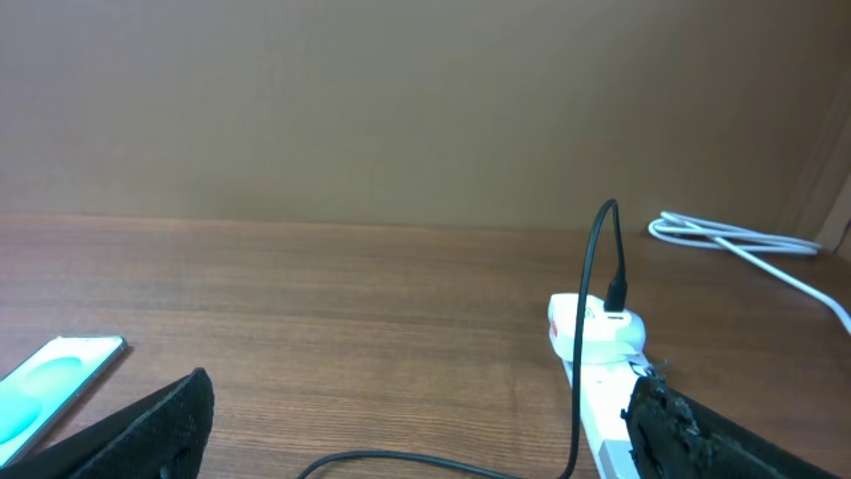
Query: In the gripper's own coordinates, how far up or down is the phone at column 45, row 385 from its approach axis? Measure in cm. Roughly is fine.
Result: 17 centimetres down
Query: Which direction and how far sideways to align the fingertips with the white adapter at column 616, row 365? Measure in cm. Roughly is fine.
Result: 15 centimetres to the right
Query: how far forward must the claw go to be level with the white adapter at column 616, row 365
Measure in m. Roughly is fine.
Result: 0.19 metres
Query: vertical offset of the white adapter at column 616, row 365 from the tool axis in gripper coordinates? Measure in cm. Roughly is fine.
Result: 16 centimetres down
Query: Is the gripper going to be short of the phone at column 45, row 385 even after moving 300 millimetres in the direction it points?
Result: no
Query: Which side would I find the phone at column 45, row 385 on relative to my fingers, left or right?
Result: left
